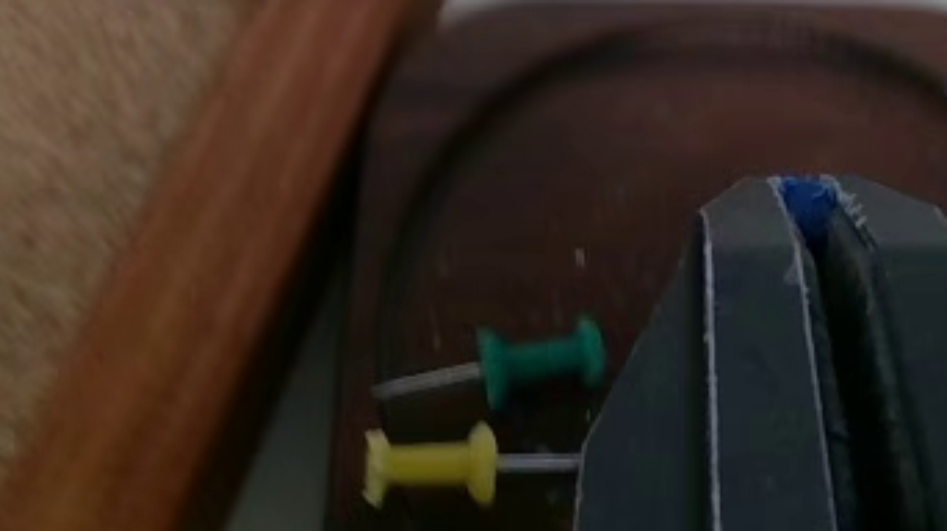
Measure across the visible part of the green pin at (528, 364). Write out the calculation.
Actual span ~ 2.3 cm
Edge pixels: (390, 380), (604, 356)
Span in pixels = sqrt((604 - 390)**2 + (380 - 356)**2) = 215 px
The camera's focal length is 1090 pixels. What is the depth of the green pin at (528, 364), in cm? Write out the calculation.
Depth = focal length * actual span / span in pixels = 1090 * 2.3 / 215 = 11.7 cm
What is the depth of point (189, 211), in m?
0.12
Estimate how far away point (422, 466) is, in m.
0.11
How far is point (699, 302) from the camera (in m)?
0.07
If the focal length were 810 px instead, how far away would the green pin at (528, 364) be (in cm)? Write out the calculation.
Depth = focal length * actual span / span in pixels = 810 * 2.3 / 215 = 8.7 cm
